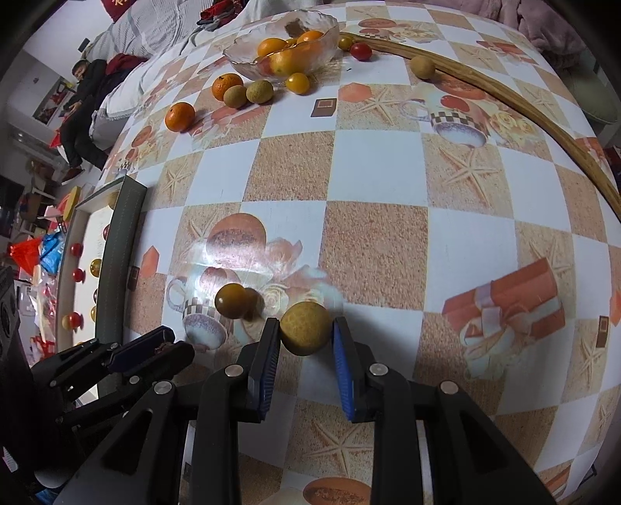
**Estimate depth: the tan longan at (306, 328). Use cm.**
10.8 cm

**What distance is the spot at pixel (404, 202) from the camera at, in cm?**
13.7 cm

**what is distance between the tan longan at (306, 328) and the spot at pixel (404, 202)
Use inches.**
3.8 in

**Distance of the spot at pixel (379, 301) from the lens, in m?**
0.130 m

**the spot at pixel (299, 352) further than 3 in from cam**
Yes

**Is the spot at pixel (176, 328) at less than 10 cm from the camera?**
No

